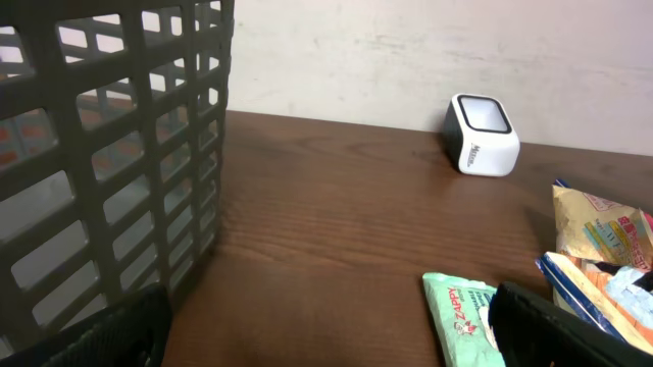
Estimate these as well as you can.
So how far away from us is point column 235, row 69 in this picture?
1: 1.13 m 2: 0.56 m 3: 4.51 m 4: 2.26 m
2

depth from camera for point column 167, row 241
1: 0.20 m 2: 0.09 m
1

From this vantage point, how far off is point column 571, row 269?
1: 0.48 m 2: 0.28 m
2

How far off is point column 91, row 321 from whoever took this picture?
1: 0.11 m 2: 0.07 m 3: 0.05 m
2

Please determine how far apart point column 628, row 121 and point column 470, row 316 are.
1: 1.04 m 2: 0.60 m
2

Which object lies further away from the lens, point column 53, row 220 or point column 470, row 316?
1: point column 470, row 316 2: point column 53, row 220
1

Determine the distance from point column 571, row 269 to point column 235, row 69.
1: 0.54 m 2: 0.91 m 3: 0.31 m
1

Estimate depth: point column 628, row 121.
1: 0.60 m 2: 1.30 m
1

